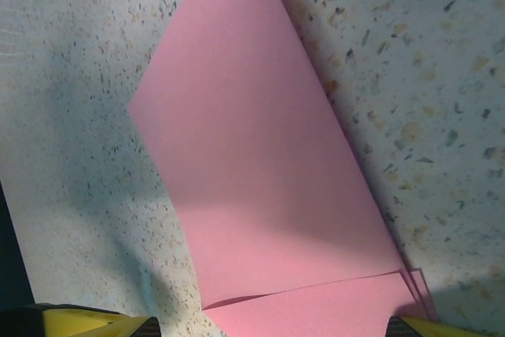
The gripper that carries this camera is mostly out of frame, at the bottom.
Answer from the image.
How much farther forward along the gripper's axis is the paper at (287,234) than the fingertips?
The fingertips would come level with the paper at (287,234) after a forward move of 2.9 centimeters.

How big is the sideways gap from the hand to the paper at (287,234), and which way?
The left-right offset of the paper at (287,234) with respect to the end effector is 0.4 centimeters to the right.

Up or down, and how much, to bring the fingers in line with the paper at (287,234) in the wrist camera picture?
Looking through the wrist camera, the vertical separation between the gripper's forward line and the paper at (287,234) is 1.4 centimeters up.

